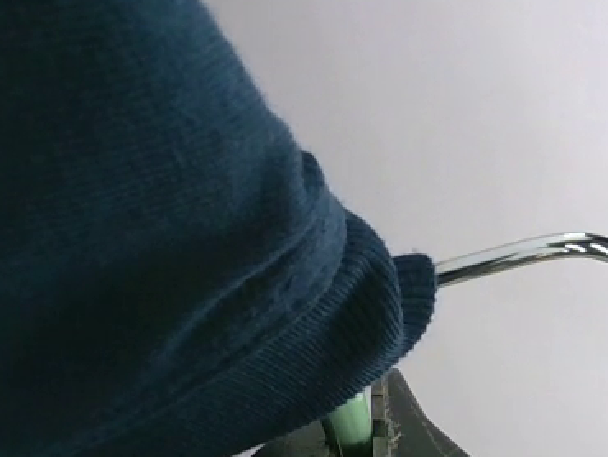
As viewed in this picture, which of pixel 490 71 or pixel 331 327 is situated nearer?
pixel 331 327

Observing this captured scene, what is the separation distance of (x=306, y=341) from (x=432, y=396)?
23.35 inches

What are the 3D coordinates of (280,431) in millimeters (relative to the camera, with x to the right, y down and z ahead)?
(-4, 32, 99)

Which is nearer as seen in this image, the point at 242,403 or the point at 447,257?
the point at 242,403

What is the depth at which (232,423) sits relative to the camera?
10.0cm

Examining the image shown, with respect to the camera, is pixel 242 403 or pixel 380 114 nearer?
pixel 242 403

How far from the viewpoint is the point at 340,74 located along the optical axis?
59.4 cm

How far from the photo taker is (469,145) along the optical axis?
0.593 metres

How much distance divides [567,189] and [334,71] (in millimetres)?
242

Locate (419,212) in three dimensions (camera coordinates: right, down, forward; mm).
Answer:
(111, -15, 612)

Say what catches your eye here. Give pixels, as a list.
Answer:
- green hanger (350, 426)

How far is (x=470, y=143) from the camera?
59.2cm

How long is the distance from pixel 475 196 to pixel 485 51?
12.9 cm

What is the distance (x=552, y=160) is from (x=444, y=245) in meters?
0.128

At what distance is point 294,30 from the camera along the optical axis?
1.940ft

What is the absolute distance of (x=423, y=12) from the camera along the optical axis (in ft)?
1.882

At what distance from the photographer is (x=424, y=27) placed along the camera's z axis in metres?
0.576

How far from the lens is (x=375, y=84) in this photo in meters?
0.591
